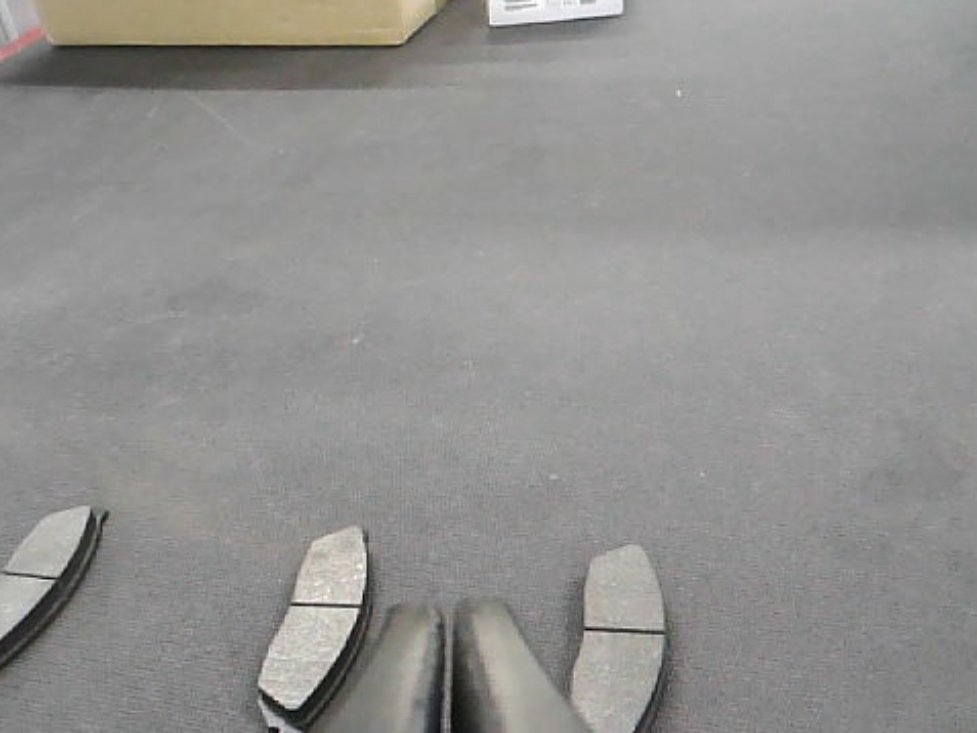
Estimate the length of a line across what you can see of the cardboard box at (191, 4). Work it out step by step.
Physical size ≈ 46.4 cm
Edge pixels: (37, 4), (445, 4)
Size in pixels = 445 - 37 = 408 px
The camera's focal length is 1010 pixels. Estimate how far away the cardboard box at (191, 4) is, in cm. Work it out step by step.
Distance = focal length * physical size / size in pixels = 1010 * 46.4 / 408 = 114.9 cm
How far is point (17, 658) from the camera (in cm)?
45.6
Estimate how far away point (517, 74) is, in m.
0.950
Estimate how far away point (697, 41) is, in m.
0.958
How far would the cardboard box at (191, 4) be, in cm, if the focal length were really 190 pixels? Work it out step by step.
Distance = focal length * physical size / size in pixels = 190 * 46.4 / 408 = 21.6 cm
